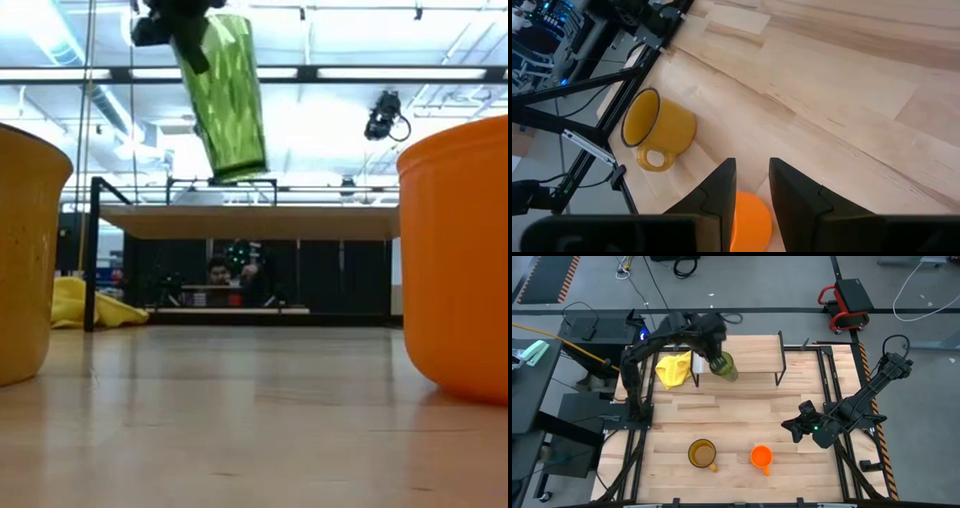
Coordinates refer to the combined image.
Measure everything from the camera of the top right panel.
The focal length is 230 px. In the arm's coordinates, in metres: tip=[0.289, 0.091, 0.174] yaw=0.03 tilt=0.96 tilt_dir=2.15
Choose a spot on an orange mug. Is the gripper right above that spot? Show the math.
Orange mug: pixel (749, 218)
Where the gripper would land: (847, 201)
Gap right in the picture ~ -0.091 m
Gap up in the picture ~ -0.017 m
Picture right, in the arm's axes = (cos(yaw), sin(yaw)) = (cos(0.03), sin(0.03)) = (1.000, 0.030)
Picture up, in the arm's axes = (-sin(yaw), cos(yaw)) = (-0.030, 1.000)
Move = gap right * picture right + gap up * picture up = -0.091 * (1.000, 0.030) + (-0.017) * (-0.030, 1.000) = (-0.090, -0.020) m
Target = tip + move = (0.289, 0.091) + (-0.090, -0.020) = (0.199, 0.071) m
Length of the move = sqrt((-0.090)**2 + (-0.020)**2) = 0.092 m
Lined up (within 0.02 m)? 0.092 >= 0.02, so no
